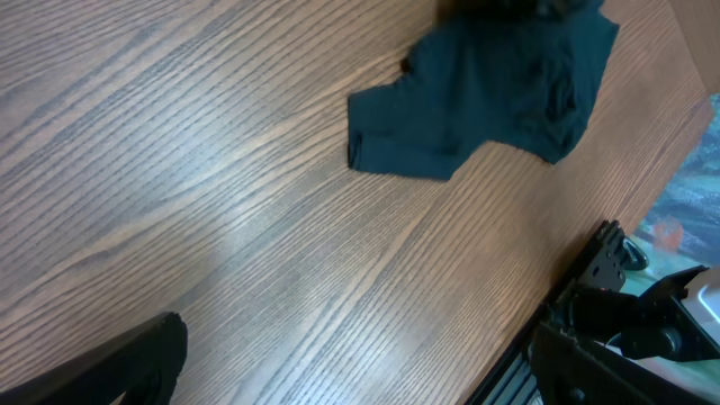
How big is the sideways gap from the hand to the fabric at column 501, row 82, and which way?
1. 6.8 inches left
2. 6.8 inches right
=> 2
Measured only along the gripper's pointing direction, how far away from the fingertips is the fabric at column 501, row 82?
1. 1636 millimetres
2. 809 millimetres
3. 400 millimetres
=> 3
